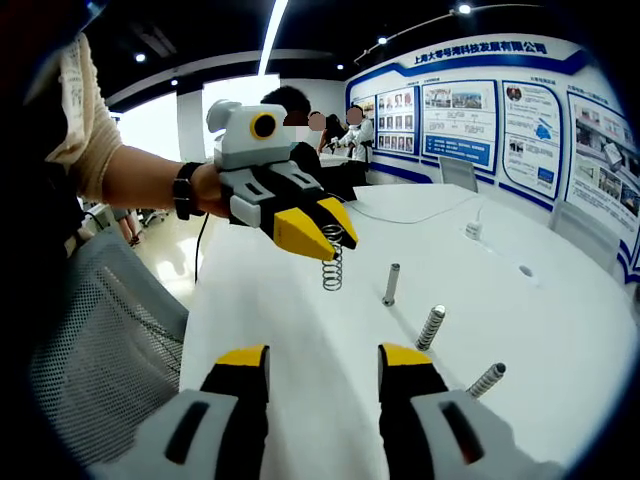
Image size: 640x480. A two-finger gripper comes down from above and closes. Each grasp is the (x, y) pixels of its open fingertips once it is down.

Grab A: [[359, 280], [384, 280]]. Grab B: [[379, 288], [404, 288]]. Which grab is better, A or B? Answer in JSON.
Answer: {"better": "B", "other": "finger_hits_object"}

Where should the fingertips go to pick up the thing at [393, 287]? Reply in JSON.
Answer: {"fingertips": [[376, 277], [408, 295]]}

